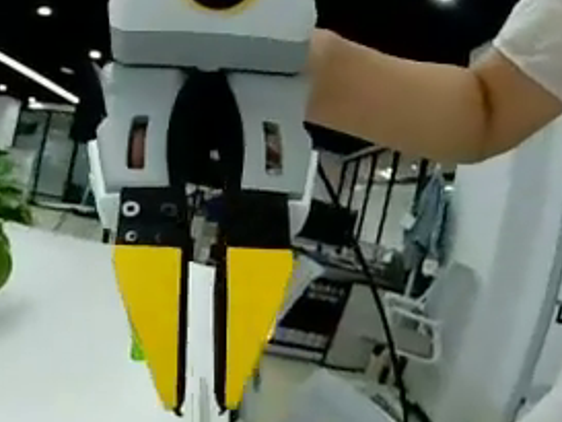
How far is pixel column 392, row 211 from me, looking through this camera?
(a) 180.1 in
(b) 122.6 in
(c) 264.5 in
(a)

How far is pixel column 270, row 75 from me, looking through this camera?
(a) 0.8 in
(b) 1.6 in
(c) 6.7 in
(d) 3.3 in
(c)

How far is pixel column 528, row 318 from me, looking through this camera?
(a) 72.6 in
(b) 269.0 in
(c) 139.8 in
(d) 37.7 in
(a)

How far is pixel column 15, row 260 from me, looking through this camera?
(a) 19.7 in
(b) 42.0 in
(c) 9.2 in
(b)

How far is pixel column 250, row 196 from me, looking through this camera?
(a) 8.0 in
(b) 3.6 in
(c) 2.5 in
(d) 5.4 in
(d)

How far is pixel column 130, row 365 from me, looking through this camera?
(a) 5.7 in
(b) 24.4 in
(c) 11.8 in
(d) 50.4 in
(b)

